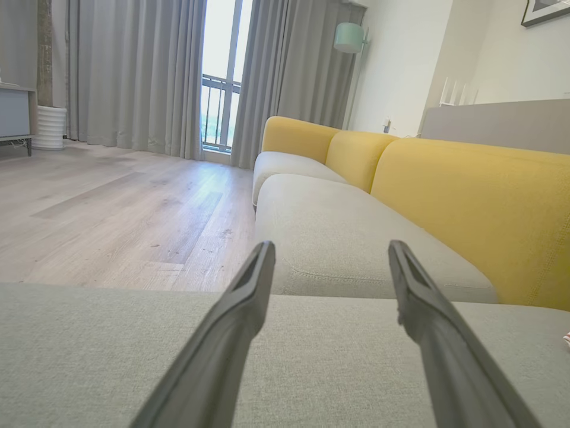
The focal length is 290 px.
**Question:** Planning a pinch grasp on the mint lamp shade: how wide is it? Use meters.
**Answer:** ~0.29 metres

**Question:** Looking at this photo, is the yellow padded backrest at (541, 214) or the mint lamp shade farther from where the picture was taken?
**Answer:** the mint lamp shade

